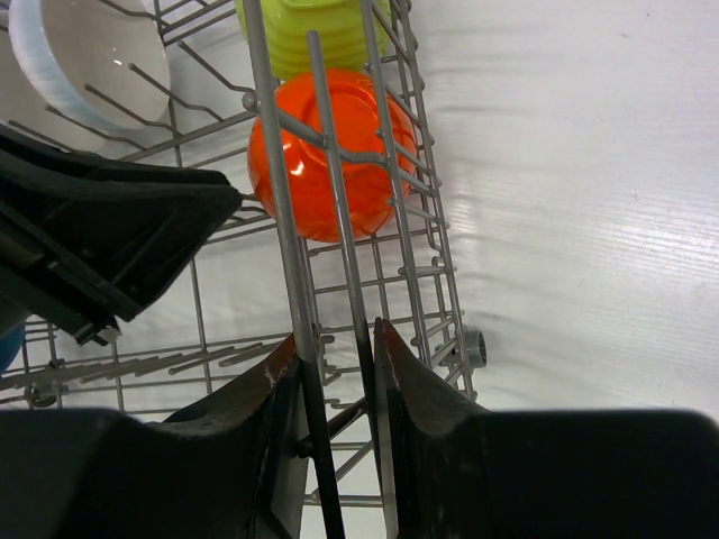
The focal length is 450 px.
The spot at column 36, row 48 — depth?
Its depth is about 28.2 cm.
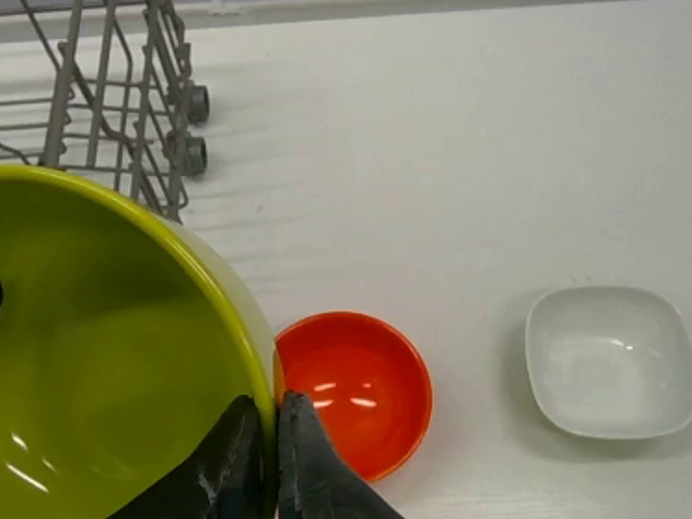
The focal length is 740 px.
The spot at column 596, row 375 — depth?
Its depth is about 49.1 cm.
